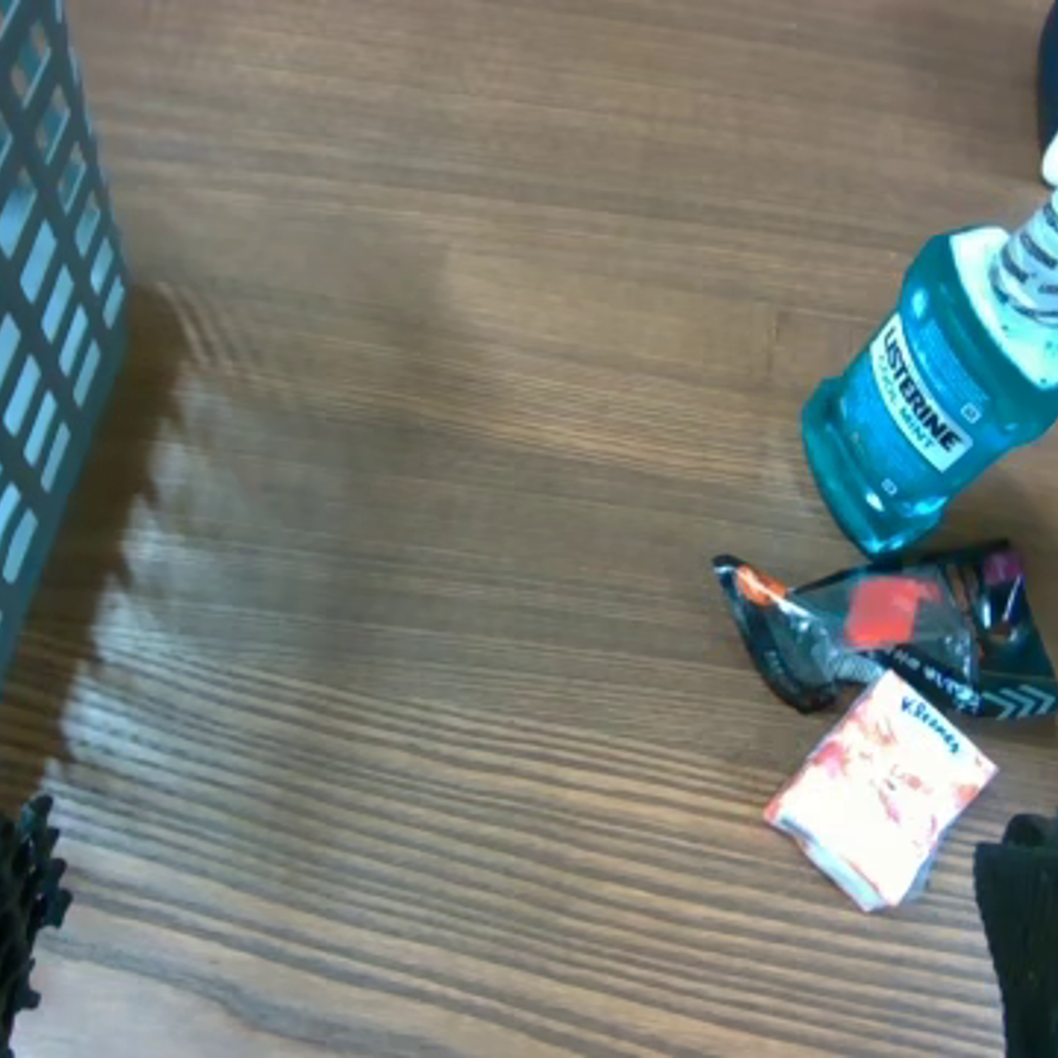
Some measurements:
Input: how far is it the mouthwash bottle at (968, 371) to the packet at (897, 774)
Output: 14.6 cm.
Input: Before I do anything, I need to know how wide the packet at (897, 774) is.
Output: 7.3 cm.
